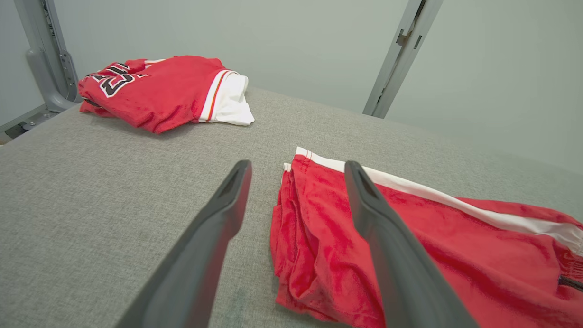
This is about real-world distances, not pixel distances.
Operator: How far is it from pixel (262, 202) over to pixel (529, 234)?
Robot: 10.6 in
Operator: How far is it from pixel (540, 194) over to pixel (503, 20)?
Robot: 19.8 in
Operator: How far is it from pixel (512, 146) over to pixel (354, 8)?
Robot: 28.0 in
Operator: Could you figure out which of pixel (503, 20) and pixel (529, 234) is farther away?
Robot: pixel (503, 20)
